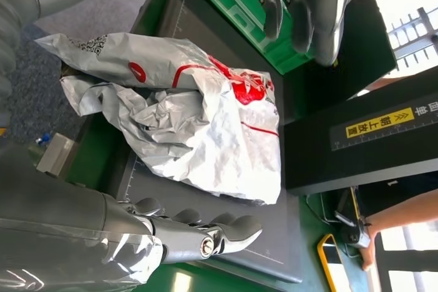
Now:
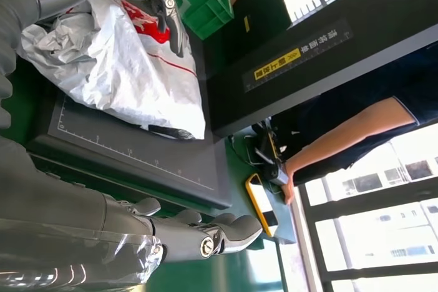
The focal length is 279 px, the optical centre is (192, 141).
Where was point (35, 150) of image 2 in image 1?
hidden
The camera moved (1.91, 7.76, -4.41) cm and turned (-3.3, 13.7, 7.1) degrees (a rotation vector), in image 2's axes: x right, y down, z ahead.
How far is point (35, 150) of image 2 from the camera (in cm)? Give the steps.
Same point in image 1: hidden, so can't triangulate
Estimated depth ≈ 33.6 cm
